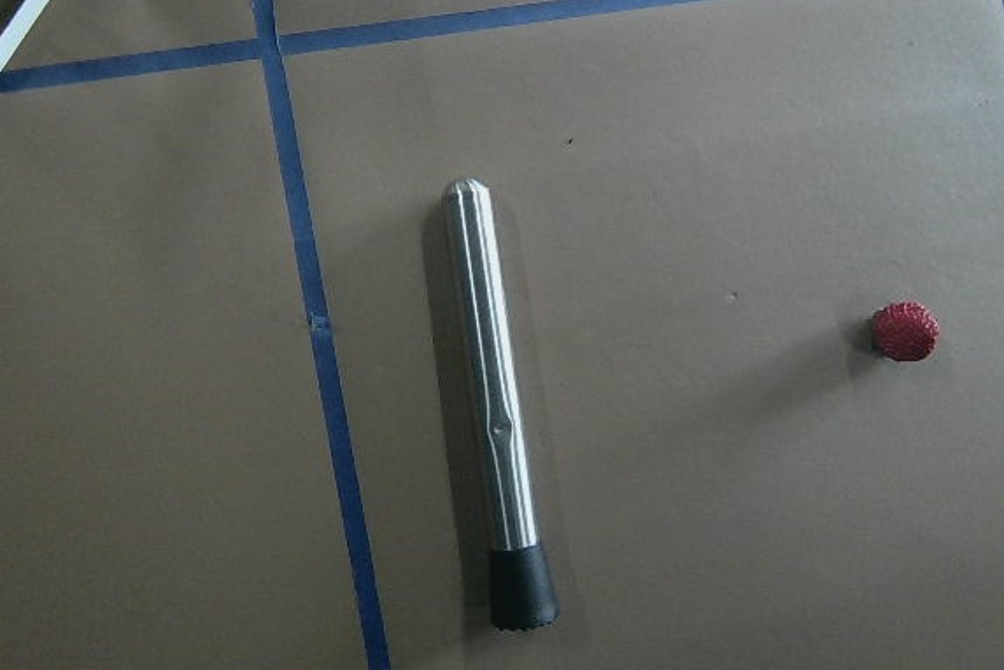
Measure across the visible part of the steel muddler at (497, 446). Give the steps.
True span ≈ 20.6 cm
Edges: (455, 183), (527, 628)
Span in the image = sqrt((527 - 455)^2 + (628 - 183)^2) = 451 px
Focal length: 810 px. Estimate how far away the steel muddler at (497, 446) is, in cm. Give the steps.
Depth = focal length * true span / span in the image = 810 * 20.6 / 451 = 37.0 cm
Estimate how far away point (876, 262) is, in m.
0.432
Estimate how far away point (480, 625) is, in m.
0.387
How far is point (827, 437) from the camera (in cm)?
42.1
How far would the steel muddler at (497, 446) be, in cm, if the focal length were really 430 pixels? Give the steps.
Depth = focal length * true span / span in the image = 430 * 20.6 / 451 = 19.6 cm
